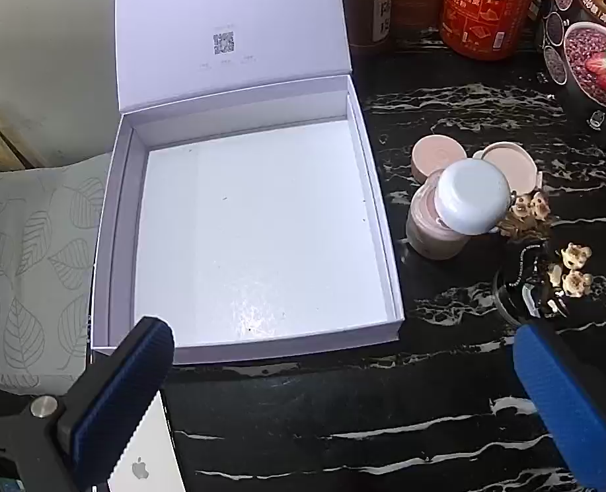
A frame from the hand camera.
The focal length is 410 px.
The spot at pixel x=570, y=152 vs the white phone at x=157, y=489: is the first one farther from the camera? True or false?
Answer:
true
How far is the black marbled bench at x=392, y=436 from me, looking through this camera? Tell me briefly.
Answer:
Estimated at 274 mm.
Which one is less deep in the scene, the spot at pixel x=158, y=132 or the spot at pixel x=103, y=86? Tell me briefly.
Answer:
The spot at pixel x=158, y=132 is closer.
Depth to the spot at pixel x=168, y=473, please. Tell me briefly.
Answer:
That's 272 mm.
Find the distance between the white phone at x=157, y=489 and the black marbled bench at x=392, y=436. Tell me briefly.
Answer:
188 mm
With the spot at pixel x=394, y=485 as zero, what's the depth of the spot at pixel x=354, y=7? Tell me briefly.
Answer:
The spot at pixel x=354, y=7 is farther by 106 mm.
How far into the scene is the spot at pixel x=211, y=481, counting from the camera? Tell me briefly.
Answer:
Estimated at 273 mm.
